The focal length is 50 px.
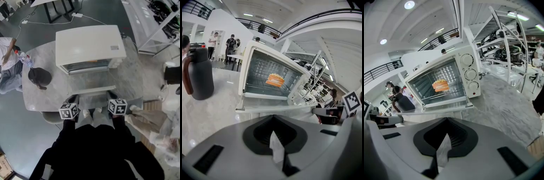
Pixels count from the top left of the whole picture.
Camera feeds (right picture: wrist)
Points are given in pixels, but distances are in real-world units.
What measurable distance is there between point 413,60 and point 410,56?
42.4cm

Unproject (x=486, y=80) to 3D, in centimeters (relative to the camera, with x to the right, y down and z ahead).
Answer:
(29.1, -8.7, 44.4)

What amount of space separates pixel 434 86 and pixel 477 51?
2.930 m

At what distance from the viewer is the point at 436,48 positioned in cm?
389.4

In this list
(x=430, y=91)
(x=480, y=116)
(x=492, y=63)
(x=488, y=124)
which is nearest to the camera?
(x=488, y=124)

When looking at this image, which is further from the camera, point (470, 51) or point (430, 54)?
point (430, 54)

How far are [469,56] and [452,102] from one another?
0.261 metres

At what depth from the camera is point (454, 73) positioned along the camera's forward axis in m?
0.472

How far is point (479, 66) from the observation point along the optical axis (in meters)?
2.602

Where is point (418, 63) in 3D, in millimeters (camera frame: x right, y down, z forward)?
(-2535, -1945, 3137)

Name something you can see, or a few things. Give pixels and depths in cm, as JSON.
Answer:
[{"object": "food", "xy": [440, 85], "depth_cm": 32.1}]

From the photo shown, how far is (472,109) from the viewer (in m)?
0.255

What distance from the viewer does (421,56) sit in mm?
2951

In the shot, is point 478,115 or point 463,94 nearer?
point 478,115

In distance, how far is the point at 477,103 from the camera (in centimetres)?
27.3

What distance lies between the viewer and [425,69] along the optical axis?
22.2cm

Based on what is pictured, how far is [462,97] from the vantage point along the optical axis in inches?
12.32

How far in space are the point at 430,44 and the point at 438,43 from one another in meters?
0.753
